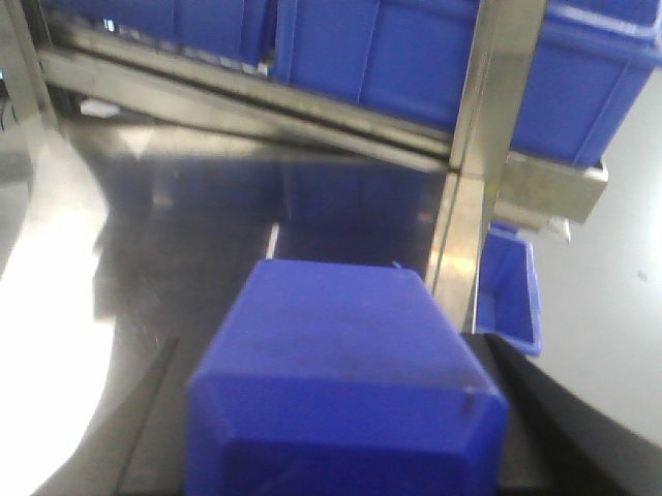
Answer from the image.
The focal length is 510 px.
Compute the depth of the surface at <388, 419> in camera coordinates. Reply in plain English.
I'd estimate 6.7 centimeters.
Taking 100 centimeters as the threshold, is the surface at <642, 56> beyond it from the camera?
No
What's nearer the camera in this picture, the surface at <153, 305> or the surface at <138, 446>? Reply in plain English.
The nearer one is the surface at <138, 446>.
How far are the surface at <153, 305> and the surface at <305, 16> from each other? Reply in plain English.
Close to 41.6 centimeters.
